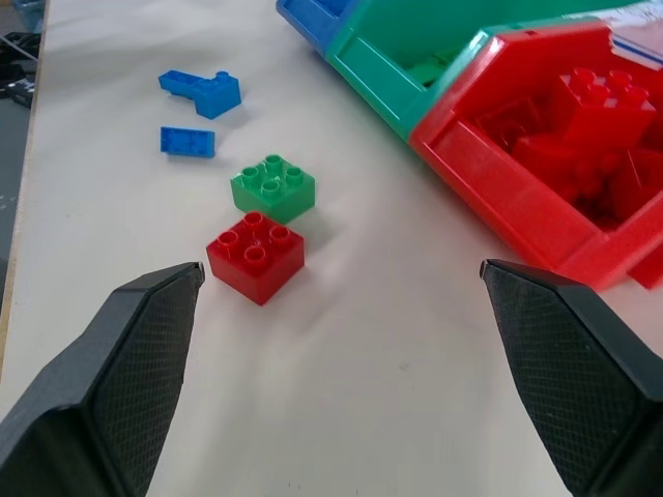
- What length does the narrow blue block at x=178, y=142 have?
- 1.3 in
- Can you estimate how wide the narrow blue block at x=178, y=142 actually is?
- 0.6 in
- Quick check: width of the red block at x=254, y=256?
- 1.4 in
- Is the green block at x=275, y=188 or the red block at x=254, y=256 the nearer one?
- The red block
